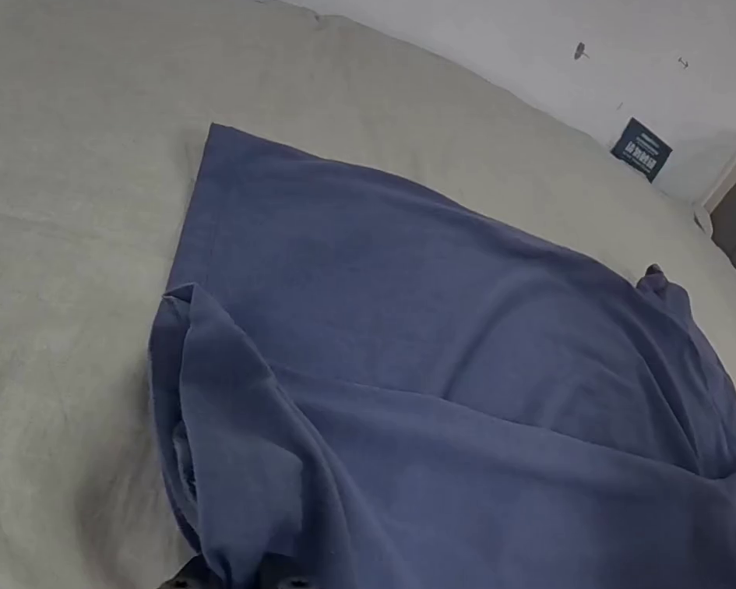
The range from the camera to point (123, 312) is 8 in.
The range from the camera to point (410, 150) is 17 in.
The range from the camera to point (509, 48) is 36 in.
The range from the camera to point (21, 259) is 7 in.
